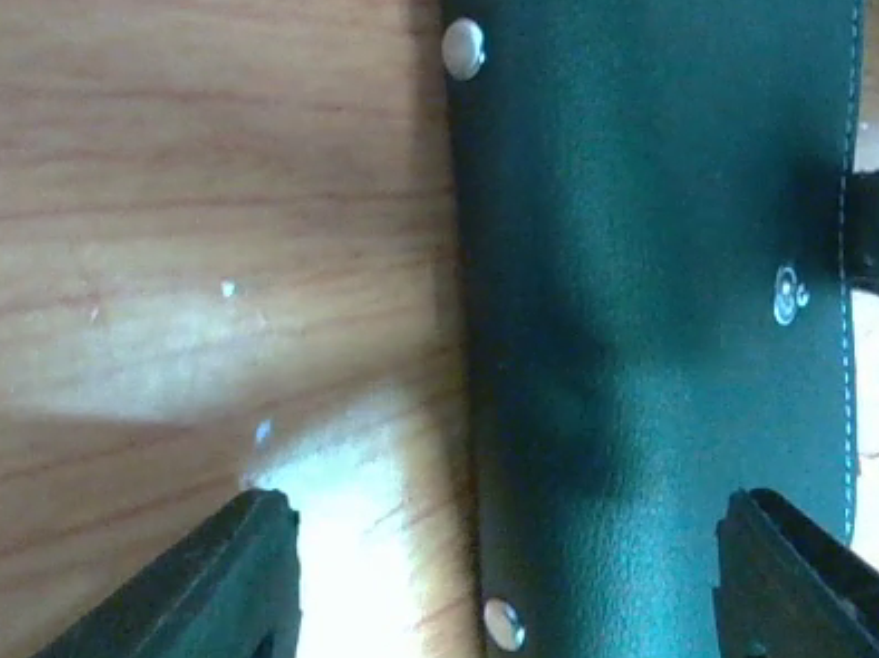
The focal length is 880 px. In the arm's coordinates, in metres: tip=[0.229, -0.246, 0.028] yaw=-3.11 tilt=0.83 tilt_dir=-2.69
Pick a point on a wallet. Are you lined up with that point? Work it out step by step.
Wallet: at (654, 56)
Going straight down, the gripper lands at: (390, 490)
Gap right in the picture ≈ 0.024 m
Gap up in the picture ≈ 0.053 m
Picture right, in the arm's axes = (cos(yaw), sin(yaw)) = (cos(-3.11), sin(-3.11)) = (-1.000, -0.032)
Picture up, in the arm's axes = (-sin(yaw), cos(yaw)) = (0.032, -1.000)
Move = gap right · picture right + gap up · picture up = 0.024 · (-1.000, -0.032) + 0.053 · (0.032, -1.000) = (-0.022, -0.054) m
Target = tip + move = (0.229, -0.246) + (-0.022, -0.054) = (0.207, -0.300) m
Distance to move = √((-0.022)² + (-0.054)²) = 0.058 m
Lined up (within 0.02 m)? 0.058 ≥ 0.02, so no
